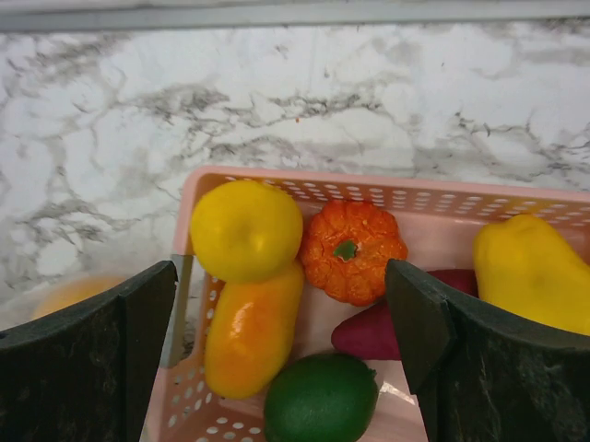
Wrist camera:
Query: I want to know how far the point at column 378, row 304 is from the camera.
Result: Looks like 0.270 metres.
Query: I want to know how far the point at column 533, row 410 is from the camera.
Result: Looks like 0.062 metres.
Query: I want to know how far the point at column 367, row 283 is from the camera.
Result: Looks like 0.248 metres.
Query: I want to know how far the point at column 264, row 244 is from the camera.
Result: Looks like 0.230 metres.
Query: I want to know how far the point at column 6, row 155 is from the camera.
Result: Looks like 0.408 metres.
